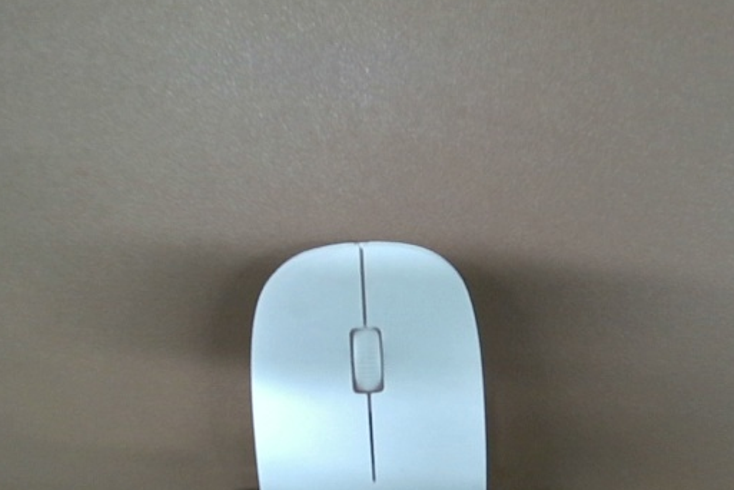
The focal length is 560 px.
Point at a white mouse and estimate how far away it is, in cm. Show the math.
Position in the image: (367, 429)
Edge pixels: (253, 439), (486, 427)
Span in the image = √((486 − 253)² + (439 − 427)²) = 233 px
Real span ≈ 5.9 cm
Depth = focal length × real span ÷ span in the image = 560 × 5.9 ÷ 233 = 14.2 cm
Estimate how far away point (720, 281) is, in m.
0.16
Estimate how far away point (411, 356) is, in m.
0.14
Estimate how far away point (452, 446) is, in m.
0.14
